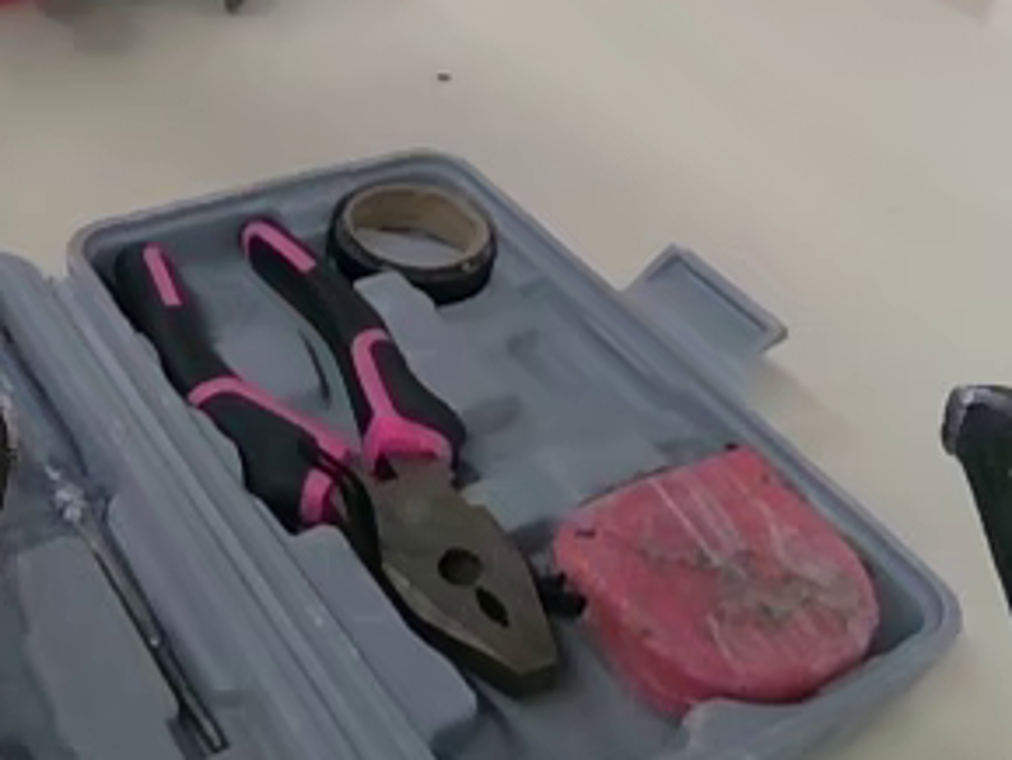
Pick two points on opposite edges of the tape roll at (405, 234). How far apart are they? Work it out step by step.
True span ≈ 4.4 cm
Opposite edges: (334, 214), (495, 261)
Apparent span = sqrt((495 - 334)^2 + (261 - 214)^2) = 168 px
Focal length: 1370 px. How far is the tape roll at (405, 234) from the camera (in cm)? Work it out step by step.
Depth = focal length * true span / apparent span = 1370 * 4.4 / 168 = 35.9 cm
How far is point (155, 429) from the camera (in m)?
0.289
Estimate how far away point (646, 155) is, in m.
0.432
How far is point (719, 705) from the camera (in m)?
0.245
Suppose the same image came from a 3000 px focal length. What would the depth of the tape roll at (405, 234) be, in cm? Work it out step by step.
Depth = focal length * true span / apparent span = 3000 * 4.4 / 168 = 78.6 cm
